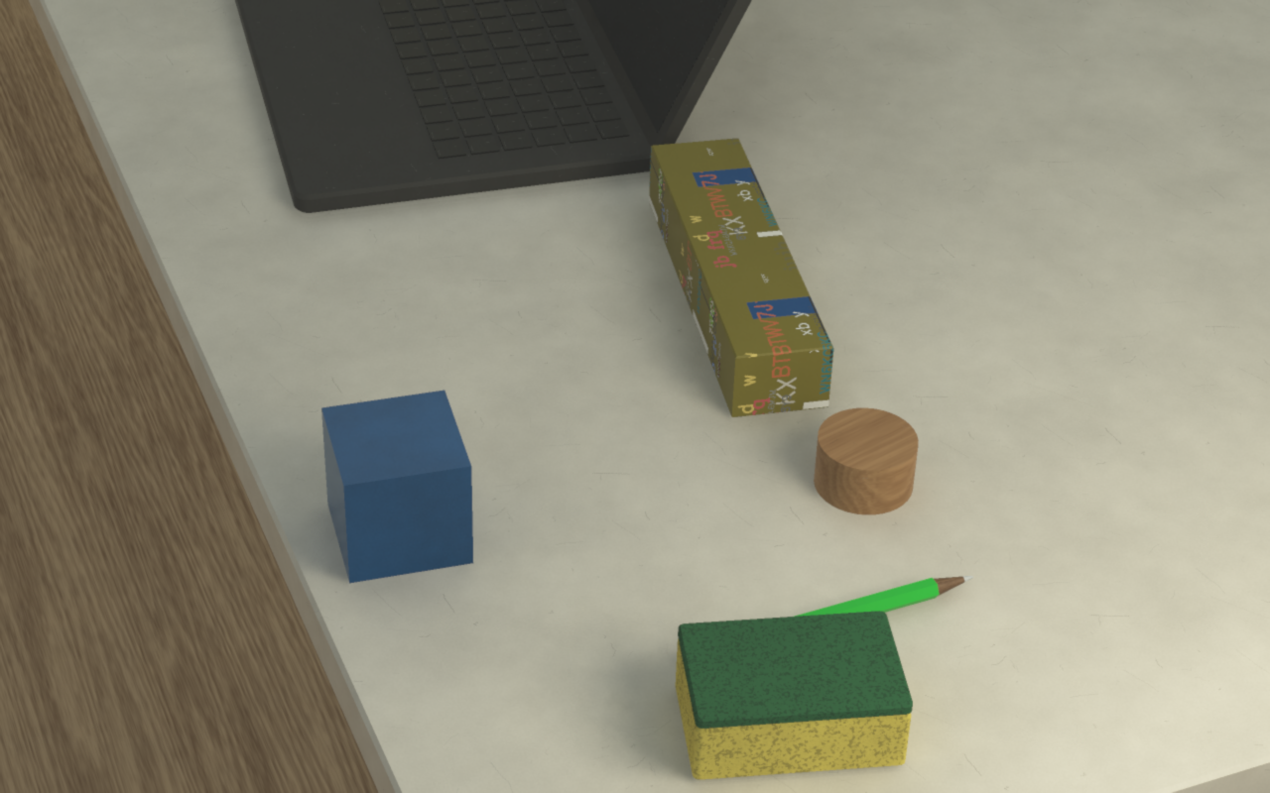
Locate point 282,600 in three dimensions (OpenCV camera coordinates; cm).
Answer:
(-34.6, 20.0, 240.4)

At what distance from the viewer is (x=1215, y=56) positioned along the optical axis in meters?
1.51

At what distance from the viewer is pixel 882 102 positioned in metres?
1.46

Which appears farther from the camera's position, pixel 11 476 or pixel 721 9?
pixel 11 476

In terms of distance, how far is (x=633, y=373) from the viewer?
4.075ft

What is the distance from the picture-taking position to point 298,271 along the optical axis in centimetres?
130.6

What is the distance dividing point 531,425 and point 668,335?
103 mm

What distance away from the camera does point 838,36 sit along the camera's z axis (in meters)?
1.52

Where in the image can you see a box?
(739, 279)

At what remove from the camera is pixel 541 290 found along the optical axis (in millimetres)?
1297

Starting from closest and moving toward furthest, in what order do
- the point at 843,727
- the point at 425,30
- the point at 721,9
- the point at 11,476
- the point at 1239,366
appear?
the point at 843,727, the point at 1239,366, the point at 721,9, the point at 425,30, the point at 11,476

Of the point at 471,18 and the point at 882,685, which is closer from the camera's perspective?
the point at 882,685

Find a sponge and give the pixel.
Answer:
(792, 695)

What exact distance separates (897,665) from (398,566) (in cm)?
23.7

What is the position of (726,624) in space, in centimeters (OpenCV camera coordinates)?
(3.9, 9.7, 104.1)

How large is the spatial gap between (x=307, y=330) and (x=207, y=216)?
12.3 cm

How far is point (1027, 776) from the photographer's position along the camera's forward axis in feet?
3.37

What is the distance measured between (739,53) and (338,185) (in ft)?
0.95

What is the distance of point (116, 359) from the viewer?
106.61 inches
